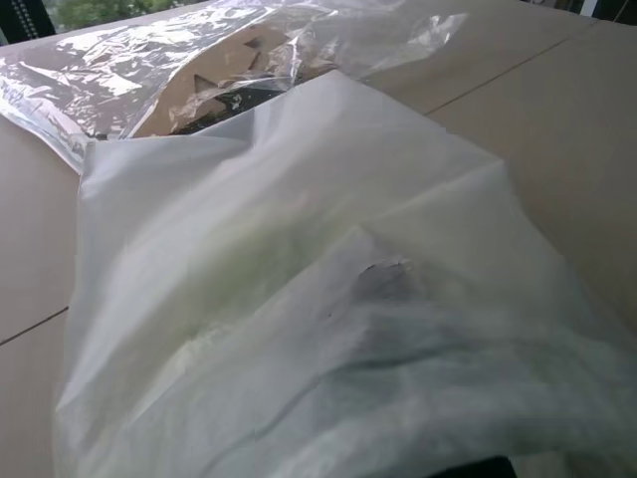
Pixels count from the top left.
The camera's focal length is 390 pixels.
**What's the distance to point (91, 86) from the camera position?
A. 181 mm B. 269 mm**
B.

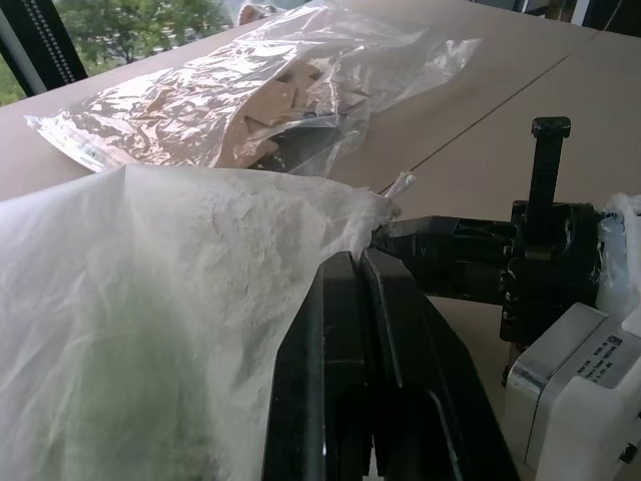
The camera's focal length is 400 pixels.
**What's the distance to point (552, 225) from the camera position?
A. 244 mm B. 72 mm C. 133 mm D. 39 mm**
C.

